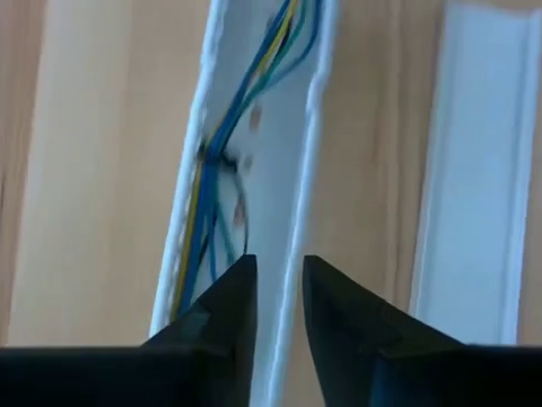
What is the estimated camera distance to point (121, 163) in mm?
185

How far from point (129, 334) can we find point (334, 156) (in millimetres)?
140

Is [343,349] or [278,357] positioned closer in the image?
[343,349]

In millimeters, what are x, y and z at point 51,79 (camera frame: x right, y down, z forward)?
(-116, -66, 185)

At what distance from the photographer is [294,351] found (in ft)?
0.61

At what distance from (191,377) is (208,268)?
15.3 centimetres

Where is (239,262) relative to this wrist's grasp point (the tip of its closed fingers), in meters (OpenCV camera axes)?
(-0.011, -0.004, -0.011)

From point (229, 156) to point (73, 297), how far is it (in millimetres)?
107

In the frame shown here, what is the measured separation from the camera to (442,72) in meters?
0.21

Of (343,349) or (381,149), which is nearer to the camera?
(343,349)

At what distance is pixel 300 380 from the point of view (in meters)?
0.18

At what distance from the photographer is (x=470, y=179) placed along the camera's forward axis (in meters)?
0.20

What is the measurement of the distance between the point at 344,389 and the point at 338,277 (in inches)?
1.02

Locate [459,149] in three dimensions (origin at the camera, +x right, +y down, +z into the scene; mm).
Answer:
(102, -29, 206)

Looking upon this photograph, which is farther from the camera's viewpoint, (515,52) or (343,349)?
(515,52)

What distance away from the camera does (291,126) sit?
7.76 inches

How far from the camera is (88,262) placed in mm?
178

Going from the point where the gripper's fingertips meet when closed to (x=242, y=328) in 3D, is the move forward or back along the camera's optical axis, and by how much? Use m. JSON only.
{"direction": "back", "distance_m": 0.046}

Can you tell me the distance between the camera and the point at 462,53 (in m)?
0.21

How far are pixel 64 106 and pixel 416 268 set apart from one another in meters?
0.20

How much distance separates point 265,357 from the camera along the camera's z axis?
184mm

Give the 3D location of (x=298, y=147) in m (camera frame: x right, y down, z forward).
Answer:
(0.014, -0.030, 0.196)

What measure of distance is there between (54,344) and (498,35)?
0.29 meters

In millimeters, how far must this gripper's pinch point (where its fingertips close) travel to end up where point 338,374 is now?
40

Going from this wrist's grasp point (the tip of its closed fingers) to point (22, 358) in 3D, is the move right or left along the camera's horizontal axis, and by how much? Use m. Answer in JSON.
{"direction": "left", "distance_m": 0.026}
